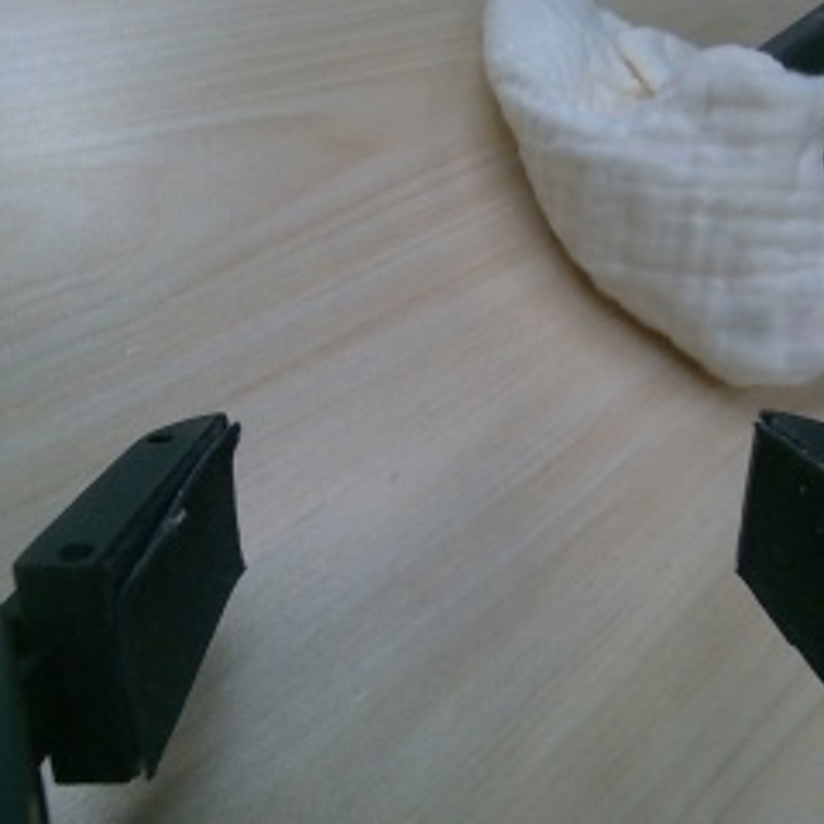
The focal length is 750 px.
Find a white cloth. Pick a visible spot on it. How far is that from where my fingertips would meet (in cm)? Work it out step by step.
Where the fingertips would meet: pixel (482, 461), depth ≈ 11.4 cm
White cloth: pixel (674, 132), depth ≈ 17.9 cm
Ahead = object depth - fingertip depth = 17.9 - 11.4 = 6.5 cm
Right of the fingertips ≈ 5.2 cm
Down from the fingertips ≈ -7.5 cm
Total distance = sqrt(ahead^2 + right^2 + down^2) = sqrt(6.5^2 + 5.2^2 + (-7.5)^2) = 11.2 cm
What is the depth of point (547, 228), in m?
0.197
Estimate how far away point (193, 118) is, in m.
0.186
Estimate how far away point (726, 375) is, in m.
0.179
